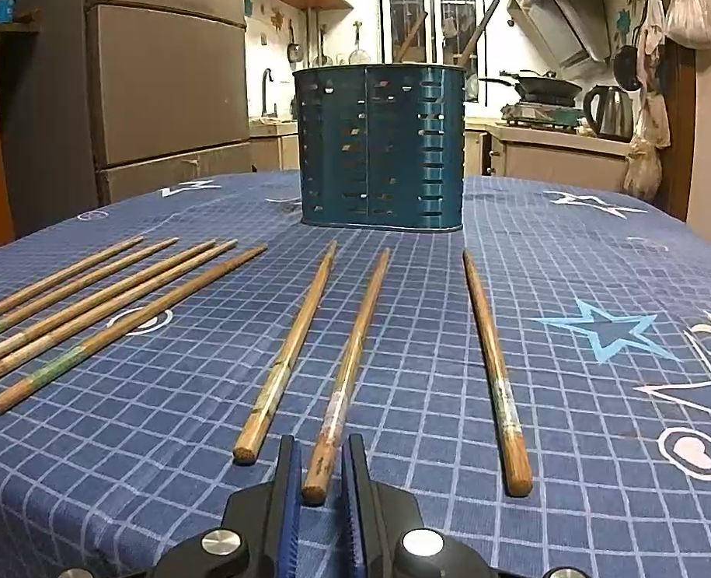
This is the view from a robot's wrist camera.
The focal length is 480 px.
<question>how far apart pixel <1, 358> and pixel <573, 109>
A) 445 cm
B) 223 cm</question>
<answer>B) 223 cm</answer>
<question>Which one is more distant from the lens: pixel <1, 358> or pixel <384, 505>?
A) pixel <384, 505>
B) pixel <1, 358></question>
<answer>B) pixel <1, 358></answer>
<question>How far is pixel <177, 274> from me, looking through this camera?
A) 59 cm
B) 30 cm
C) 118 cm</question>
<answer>B) 30 cm</answer>
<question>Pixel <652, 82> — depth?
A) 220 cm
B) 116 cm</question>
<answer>B) 116 cm</answer>
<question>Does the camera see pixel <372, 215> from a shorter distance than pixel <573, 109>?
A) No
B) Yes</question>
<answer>B) Yes</answer>
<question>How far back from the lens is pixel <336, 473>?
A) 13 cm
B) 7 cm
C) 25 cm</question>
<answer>A) 13 cm</answer>
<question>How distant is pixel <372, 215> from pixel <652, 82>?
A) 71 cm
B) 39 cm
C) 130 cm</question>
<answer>C) 130 cm</answer>
